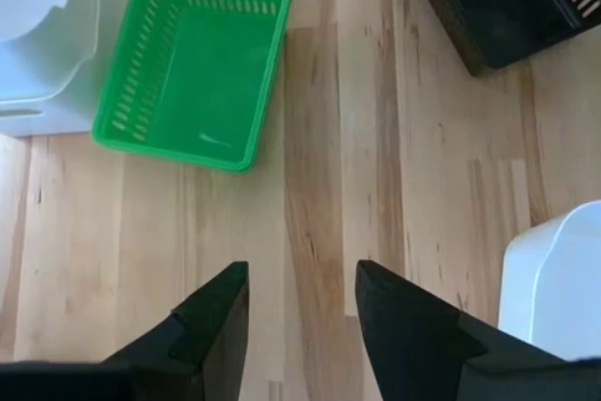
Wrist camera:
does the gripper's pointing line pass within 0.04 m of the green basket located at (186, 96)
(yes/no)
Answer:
no
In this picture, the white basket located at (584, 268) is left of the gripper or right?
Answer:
right
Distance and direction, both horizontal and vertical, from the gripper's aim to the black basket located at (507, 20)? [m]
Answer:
Slide 0.172 m to the right and 0.089 m up.
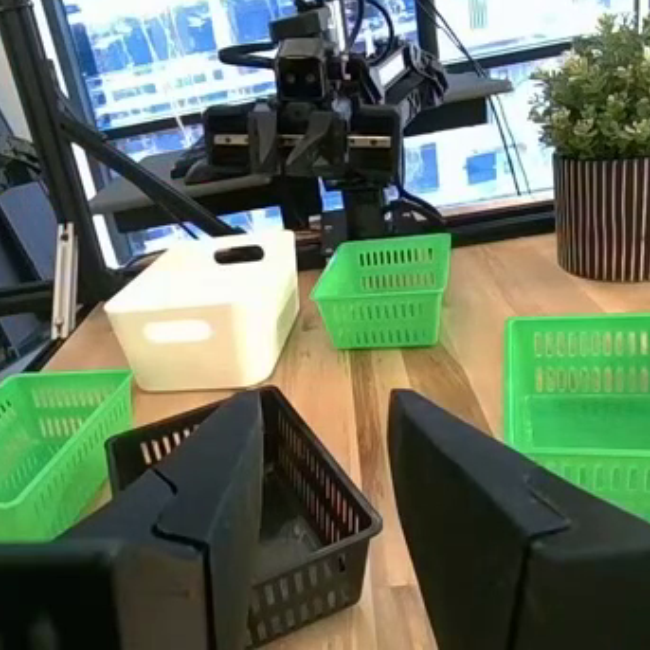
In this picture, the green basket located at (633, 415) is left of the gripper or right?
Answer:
right
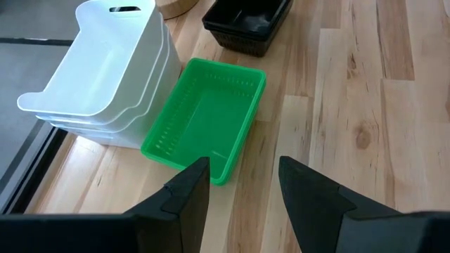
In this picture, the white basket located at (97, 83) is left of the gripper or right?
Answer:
left
